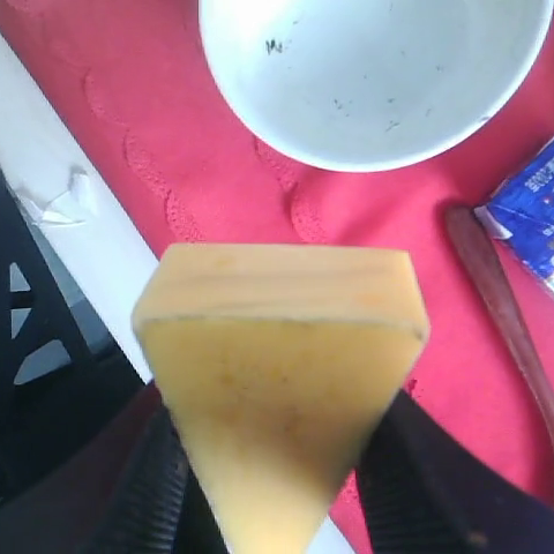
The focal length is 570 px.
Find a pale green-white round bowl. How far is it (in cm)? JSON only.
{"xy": [376, 70], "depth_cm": 25.5}
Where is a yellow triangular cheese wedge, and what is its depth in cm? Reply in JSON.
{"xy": [283, 346], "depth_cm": 8.6}
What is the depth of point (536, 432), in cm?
25.0
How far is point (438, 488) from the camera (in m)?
0.075
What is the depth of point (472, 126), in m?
0.203
